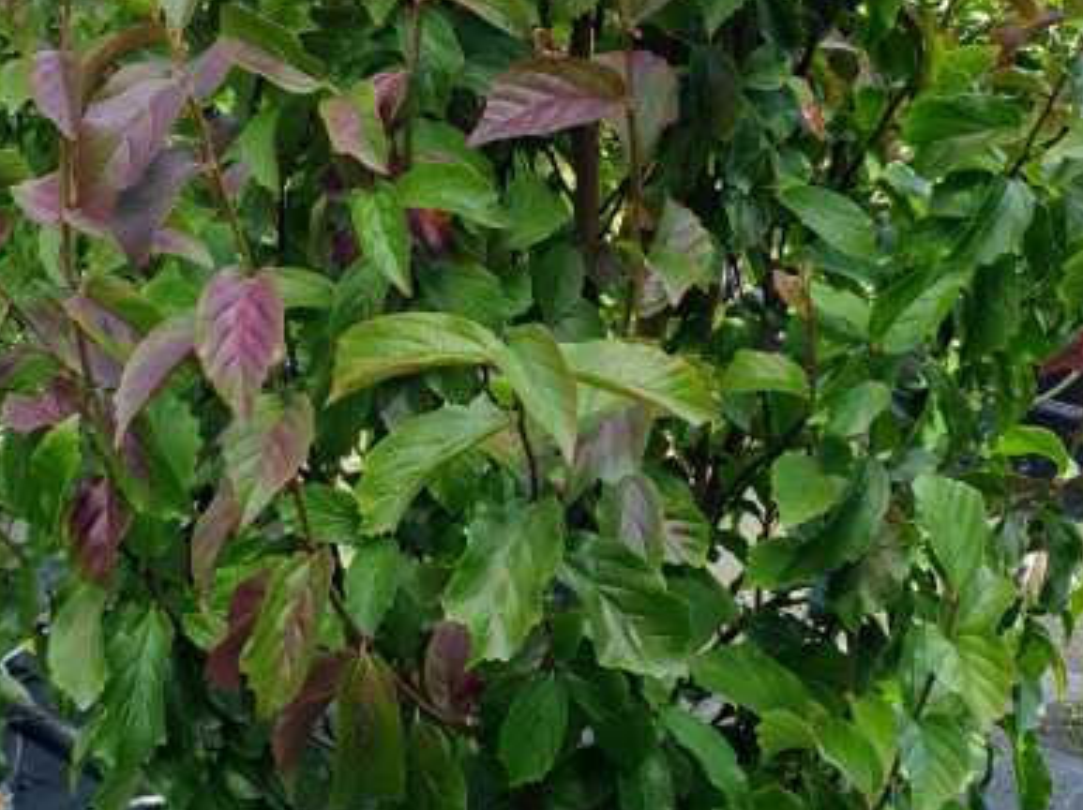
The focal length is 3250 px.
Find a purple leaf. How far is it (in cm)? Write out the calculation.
Position in the image: (547, 99)
Opposite edges: (471, 133), (623, 80)
Size in pixels = sqrt((623 - 471)^2 + (133 - 80)^2) = 161 px
True size: about 9.9 cm
Depth = focal length * true size / size in pixels = 3250 * 9.9 / 161 = 199.8 cm
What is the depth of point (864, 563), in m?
2.105
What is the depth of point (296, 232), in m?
2.141
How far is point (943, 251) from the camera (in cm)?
208.0
